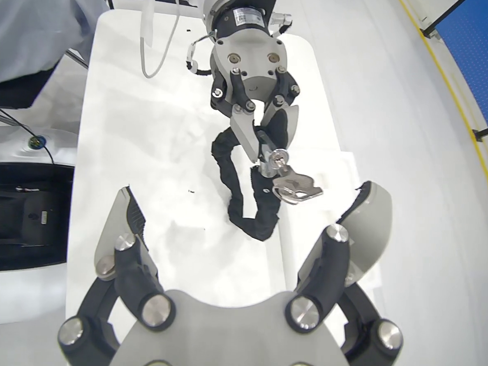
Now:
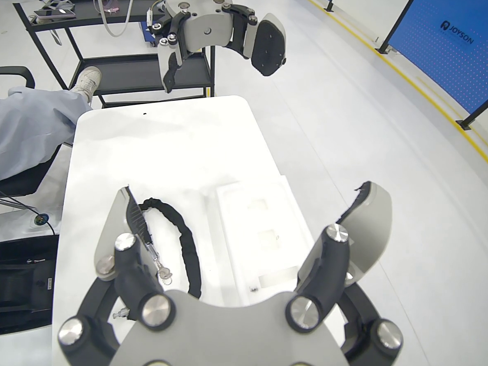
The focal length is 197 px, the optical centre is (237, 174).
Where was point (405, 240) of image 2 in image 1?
[398, 232]
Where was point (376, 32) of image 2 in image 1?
[426, 11]
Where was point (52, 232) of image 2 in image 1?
[50, 161]
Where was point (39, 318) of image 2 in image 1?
[31, 255]
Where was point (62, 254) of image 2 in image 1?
[79, 201]
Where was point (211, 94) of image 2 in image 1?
hidden
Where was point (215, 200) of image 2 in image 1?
hidden
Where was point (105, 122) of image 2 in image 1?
[135, 31]
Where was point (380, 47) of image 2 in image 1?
[425, 29]
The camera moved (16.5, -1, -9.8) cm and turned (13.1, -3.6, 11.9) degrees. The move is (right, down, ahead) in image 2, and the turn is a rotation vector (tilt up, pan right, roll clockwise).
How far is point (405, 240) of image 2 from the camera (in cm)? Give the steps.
Match in image 1: (398, 232)
Lens distortion: too large to triangulate
Depth ≈ 117.6 cm
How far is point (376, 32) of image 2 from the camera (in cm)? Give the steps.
Match in image 1: (426, 11)
Lens distortion: too large to triangulate
Depth ≈ 263.3 cm
